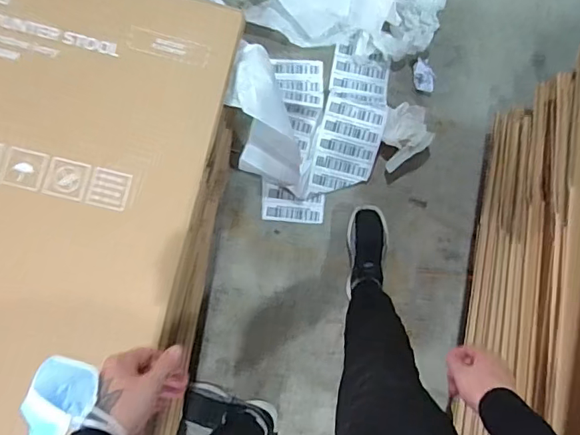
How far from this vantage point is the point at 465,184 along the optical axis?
53.17 inches

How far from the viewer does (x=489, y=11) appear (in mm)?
1371

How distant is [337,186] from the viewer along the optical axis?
127.2 cm

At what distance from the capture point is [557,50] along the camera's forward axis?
1422 mm

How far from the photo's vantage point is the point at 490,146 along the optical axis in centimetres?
122.6

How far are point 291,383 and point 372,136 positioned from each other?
0.66 meters

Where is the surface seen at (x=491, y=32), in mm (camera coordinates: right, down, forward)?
(581, -536, 1376)

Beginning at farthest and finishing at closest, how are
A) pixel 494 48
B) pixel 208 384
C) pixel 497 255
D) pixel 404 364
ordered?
pixel 494 48
pixel 208 384
pixel 497 255
pixel 404 364

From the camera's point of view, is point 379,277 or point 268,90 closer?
point 268,90

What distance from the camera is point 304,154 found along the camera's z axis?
49.67 inches

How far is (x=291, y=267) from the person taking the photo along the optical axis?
1.29 m

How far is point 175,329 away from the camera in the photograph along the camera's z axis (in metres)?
1.07

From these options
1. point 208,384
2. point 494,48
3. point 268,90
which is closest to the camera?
point 268,90

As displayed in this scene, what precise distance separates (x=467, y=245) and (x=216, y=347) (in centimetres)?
71.0

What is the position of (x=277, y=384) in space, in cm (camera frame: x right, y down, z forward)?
(-3.1, 42.1, 126.9)

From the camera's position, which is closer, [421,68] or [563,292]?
[563,292]

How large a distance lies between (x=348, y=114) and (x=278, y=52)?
25.7cm

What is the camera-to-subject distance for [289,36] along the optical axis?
4.057 ft

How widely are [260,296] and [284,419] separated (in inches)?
12.08

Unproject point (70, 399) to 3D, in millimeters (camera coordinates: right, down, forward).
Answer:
(-224, 186, 521)

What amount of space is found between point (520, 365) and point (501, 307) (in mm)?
130

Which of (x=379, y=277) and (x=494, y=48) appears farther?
(x=494, y=48)

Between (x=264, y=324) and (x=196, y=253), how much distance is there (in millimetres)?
303
